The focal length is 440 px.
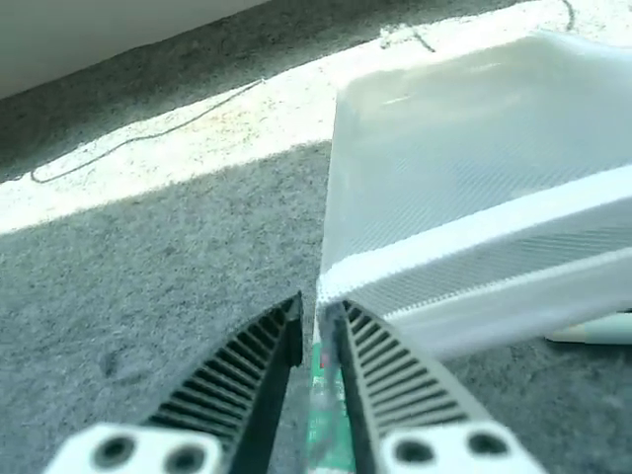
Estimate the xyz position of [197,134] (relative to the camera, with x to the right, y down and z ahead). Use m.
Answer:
(-0.086, -0.075, 0.324)

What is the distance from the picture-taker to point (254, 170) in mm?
288

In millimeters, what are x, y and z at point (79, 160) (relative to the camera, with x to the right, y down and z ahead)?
(-182, -60, 344)

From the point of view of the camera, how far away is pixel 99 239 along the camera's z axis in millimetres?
288

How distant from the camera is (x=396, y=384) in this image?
0.092 metres

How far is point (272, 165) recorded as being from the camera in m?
0.286

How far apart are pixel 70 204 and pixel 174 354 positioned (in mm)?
158

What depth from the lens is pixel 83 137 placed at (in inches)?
14.15

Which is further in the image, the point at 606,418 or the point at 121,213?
the point at 121,213

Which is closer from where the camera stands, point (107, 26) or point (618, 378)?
point (618, 378)

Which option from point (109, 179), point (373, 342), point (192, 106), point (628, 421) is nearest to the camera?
point (373, 342)

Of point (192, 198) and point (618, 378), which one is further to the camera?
point (192, 198)

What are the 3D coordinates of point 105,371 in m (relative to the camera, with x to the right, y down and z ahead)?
(-0.109, 0.069, 0.231)

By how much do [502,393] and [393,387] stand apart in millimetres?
110

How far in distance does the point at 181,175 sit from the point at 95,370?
0.134m

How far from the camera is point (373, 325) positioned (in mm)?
111

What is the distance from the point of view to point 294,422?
0.193 m

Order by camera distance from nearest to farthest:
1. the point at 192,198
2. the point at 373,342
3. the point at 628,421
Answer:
the point at 373,342
the point at 628,421
the point at 192,198

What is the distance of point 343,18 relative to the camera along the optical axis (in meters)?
0.361

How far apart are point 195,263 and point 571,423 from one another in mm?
196

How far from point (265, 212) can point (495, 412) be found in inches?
6.22

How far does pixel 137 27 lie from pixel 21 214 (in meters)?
0.203

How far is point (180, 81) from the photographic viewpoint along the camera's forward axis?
0.370m
